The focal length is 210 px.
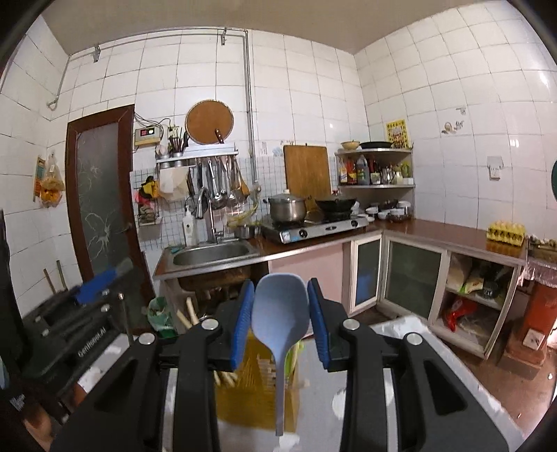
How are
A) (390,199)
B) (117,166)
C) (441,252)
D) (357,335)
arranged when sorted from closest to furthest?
(357,335) < (441,252) < (117,166) < (390,199)

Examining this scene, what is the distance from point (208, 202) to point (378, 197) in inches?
65.45

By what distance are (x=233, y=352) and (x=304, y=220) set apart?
1.42 meters

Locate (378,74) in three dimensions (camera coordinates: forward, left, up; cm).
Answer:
(166.8, -106.4, 164.8)

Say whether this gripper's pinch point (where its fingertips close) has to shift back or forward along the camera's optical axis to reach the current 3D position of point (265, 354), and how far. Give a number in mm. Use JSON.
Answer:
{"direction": "forward", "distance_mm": 153}

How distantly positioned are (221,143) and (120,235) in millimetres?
1046

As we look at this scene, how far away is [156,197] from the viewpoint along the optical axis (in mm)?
1266

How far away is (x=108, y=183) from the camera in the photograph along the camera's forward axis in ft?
3.91

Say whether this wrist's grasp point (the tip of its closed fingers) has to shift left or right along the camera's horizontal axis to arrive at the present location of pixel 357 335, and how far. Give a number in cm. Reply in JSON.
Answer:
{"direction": "right", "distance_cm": 2.7}

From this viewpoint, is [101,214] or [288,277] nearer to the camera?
[288,277]

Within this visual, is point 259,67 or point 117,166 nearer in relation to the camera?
point 117,166

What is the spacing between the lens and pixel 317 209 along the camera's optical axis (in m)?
1.74

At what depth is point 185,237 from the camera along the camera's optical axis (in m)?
1.44

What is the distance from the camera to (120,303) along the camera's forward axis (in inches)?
4.85

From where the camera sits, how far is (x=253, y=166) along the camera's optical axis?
1590mm

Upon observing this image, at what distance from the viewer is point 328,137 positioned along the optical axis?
6.086 ft

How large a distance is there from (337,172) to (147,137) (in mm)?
1660

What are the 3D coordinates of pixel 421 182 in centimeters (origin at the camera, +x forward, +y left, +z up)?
(160.3, -128.6, 42.0)

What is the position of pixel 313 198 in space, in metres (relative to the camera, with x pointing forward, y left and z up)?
(1.712, -0.276, 0.242)

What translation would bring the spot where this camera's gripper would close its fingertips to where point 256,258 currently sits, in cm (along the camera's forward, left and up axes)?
(97.1, 11.8, -12.0)

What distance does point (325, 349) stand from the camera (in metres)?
0.07

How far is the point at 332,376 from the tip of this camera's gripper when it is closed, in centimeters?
34.2

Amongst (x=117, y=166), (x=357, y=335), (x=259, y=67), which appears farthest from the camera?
(x=259, y=67)

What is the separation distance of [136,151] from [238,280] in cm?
117.5

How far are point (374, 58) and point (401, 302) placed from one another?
2.44 m

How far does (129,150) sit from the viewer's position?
1210 millimetres
